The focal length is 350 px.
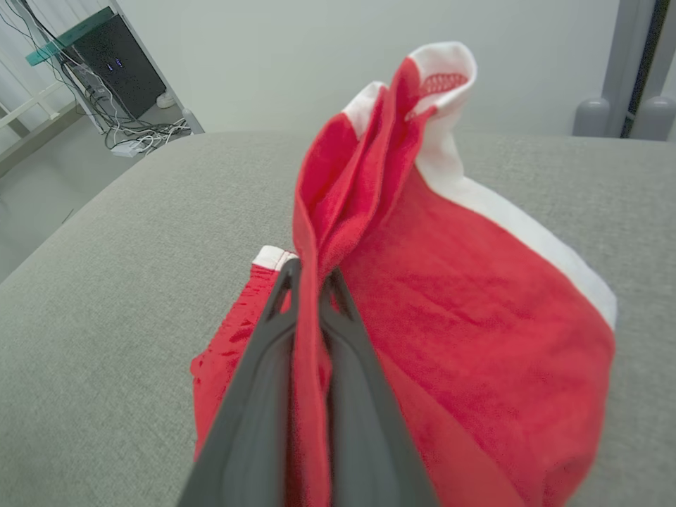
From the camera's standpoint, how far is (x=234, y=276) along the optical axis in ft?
0.86

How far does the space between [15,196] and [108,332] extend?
2.25 metres

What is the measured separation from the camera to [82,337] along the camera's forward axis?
0.27 m

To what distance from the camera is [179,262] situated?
294 mm

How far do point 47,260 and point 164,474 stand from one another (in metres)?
0.34

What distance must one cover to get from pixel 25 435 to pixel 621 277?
0.39 meters

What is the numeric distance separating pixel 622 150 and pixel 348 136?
0.838ft

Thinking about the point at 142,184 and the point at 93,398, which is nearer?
the point at 93,398

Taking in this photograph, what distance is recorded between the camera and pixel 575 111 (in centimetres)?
50.8

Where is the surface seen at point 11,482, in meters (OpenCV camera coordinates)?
(-0.218, 0.154, 0.208)

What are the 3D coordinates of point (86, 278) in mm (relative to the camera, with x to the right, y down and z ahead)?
(-250, 25, 325)

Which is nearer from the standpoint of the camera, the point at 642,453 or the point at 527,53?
the point at 642,453

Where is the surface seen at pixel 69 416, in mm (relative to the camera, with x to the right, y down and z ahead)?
(-184, 112, 222)

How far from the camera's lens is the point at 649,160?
0.25 metres

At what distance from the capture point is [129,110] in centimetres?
172.1

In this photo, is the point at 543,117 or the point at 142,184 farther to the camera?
the point at 543,117

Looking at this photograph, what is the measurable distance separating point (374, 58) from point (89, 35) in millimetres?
1668

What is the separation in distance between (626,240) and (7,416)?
43.8 cm

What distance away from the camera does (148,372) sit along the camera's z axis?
22.3 cm

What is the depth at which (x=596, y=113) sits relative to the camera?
1.606ft

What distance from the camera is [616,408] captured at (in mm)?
147

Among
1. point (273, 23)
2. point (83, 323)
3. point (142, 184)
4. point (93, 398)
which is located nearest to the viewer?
point (93, 398)

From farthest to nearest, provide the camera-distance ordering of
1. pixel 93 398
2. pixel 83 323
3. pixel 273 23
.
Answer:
1. pixel 273 23
2. pixel 83 323
3. pixel 93 398
